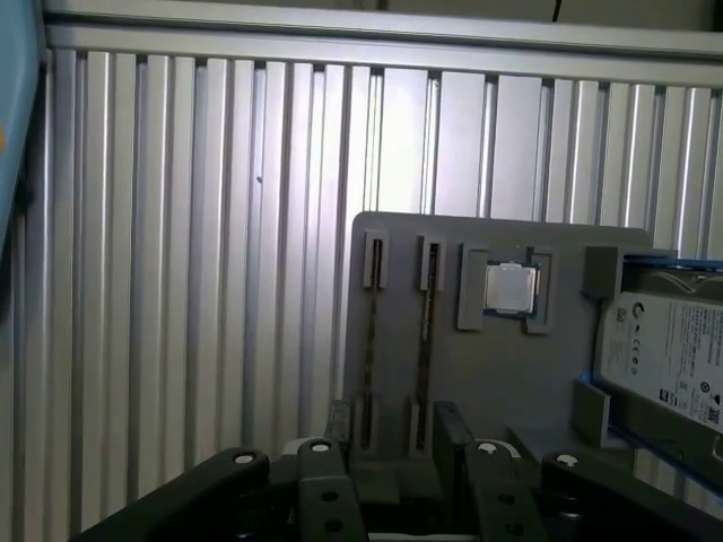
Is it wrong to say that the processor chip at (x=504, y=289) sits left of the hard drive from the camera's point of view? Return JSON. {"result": "no"}
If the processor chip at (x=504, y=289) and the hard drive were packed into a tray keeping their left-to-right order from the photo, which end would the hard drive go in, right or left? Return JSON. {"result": "right"}
